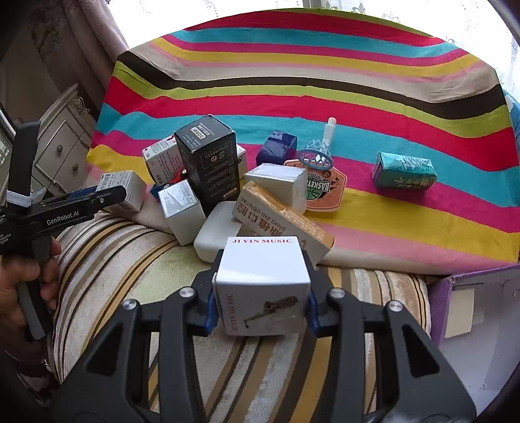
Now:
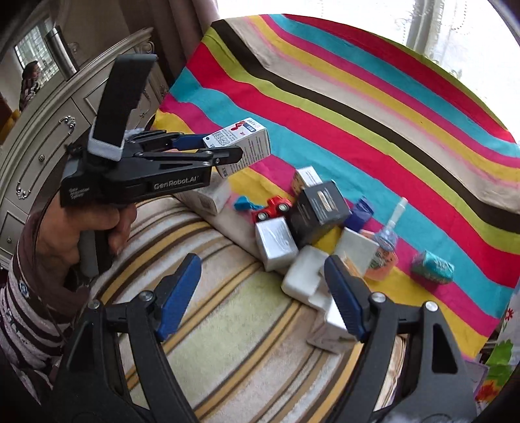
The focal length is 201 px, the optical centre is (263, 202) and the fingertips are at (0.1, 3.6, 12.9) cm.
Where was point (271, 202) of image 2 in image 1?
[177, 174]
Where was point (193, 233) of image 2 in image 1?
[111, 232]
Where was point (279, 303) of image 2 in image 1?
[196, 273]
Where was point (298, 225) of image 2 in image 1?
[194, 177]
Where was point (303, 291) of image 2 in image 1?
[216, 246]
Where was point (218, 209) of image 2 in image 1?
[137, 205]
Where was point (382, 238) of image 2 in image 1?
[314, 161]
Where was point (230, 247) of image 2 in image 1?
[148, 233]
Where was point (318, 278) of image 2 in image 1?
[236, 225]
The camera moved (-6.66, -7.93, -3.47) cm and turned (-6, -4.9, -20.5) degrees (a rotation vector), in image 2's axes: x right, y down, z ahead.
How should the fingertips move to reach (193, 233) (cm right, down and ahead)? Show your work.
In image 1: (111, 232)
Lens distortion: too large to triangulate
Depth ≈ 22.0 cm
Right of the camera ≈ -8.1 cm
Down from the camera ≈ 3.6 cm
From the fingertips = (right, down, depth) - fingertips = (-8.1, 3.6, 22.0) - (0.1, 3.6, 12.9) = (-8.2, 0.0, 9.1) cm
Between the fingers? no
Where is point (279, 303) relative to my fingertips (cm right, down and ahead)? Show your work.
In image 1: (196, 273)
Lens distortion: too large to triangulate
Depth ≈ 17.8 cm
Right of the camera ≈ 1.6 cm
Down from the camera ≈ 9.8 cm
From the fingertips = (right, down, depth) - fingertips = (1.6, 9.8, 17.8) - (0.1, 3.6, 12.9) = (1.5, 6.2, 4.9) cm
Between the fingers? no
